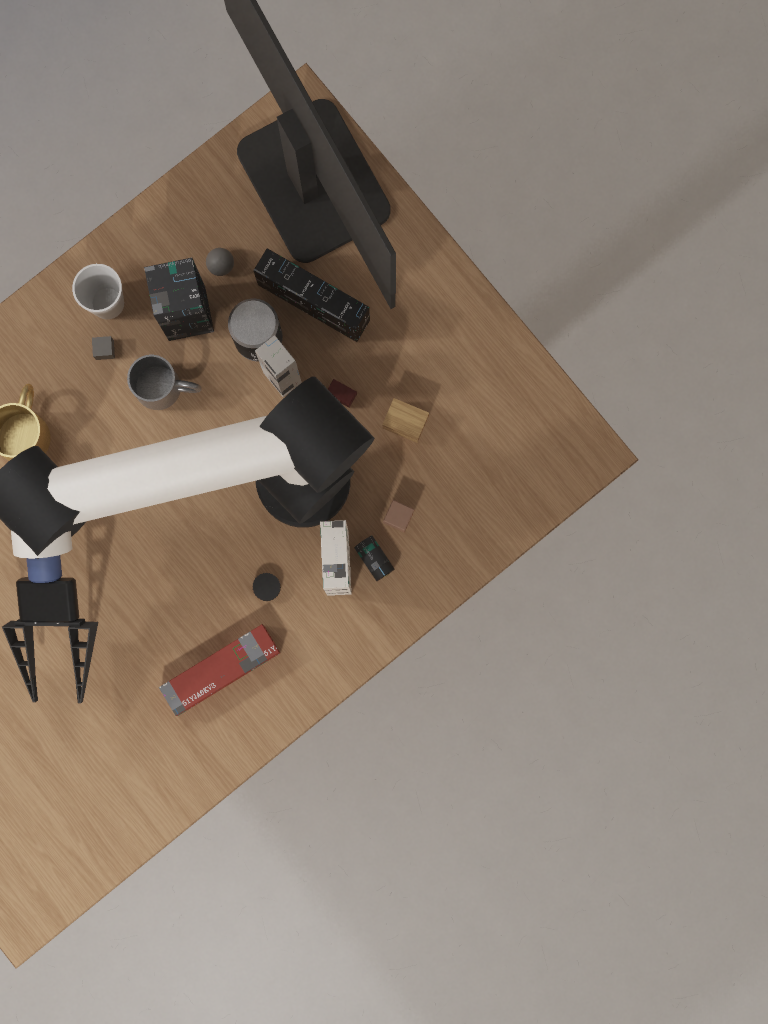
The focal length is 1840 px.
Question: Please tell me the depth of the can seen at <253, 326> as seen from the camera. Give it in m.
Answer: Maybe 2.68 m.

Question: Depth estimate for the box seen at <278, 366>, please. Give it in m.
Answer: I'd estimate 2.61 m.

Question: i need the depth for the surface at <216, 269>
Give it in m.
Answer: It's about 2.77 m away.

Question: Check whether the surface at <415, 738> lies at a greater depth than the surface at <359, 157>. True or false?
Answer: True

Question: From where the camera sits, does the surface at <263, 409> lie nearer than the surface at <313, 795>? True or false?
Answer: True

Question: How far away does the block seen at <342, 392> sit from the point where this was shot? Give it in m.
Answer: Close to 2.76 m.

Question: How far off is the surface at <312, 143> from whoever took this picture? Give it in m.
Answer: Close to 2.54 m.

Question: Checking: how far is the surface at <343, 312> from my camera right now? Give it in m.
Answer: Looks like 2.70 m.

